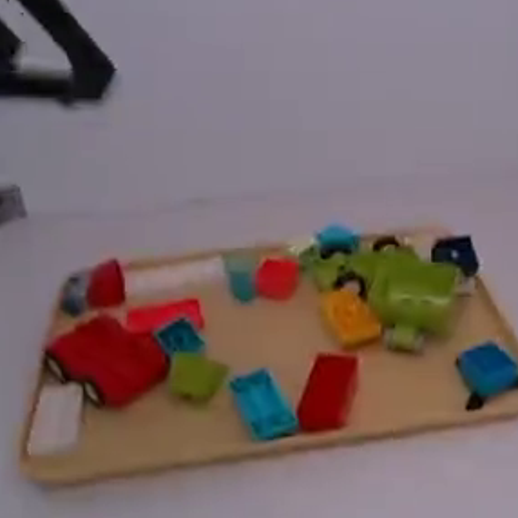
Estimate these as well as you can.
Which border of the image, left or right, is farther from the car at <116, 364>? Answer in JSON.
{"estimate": "right"}

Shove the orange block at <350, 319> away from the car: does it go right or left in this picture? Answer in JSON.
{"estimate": "right"}

